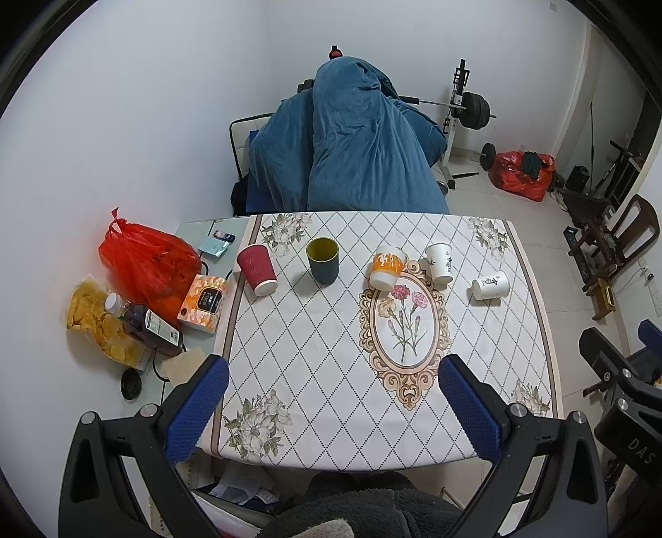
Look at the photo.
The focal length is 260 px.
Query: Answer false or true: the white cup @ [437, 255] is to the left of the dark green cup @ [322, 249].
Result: False.
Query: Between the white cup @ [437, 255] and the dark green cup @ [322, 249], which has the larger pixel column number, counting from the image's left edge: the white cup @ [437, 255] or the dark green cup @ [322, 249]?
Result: The white cup.
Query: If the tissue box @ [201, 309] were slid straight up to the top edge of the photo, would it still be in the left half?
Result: Yes.
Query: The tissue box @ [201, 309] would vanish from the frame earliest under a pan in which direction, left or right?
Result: Right.
